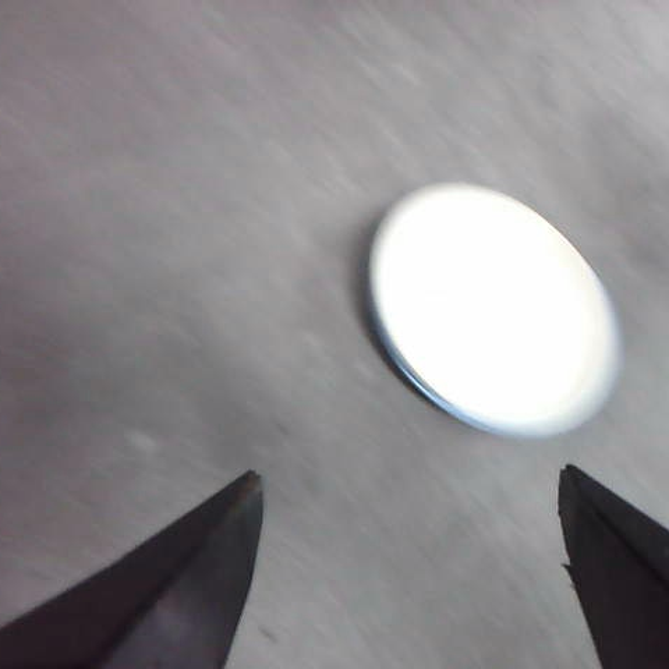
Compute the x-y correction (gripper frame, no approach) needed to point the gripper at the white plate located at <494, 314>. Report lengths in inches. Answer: 2.5 inches to the right; 3.5 inches down
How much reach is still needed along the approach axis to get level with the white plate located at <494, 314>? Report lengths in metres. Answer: 0.372 metres
